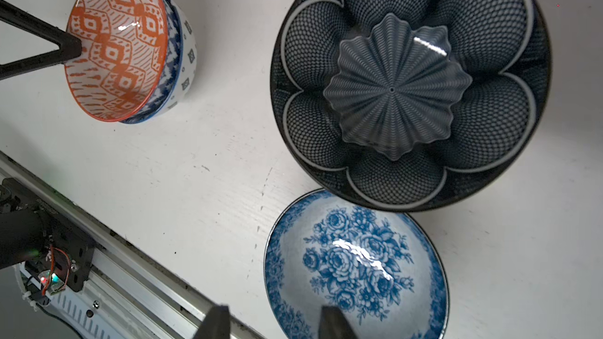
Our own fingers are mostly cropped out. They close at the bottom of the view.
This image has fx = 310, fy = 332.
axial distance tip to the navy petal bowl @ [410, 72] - 0.111 m
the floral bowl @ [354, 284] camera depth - 0.242 m
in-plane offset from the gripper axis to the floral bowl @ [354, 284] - 0.067 m to the right and 0.109 m down
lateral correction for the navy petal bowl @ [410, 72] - Right
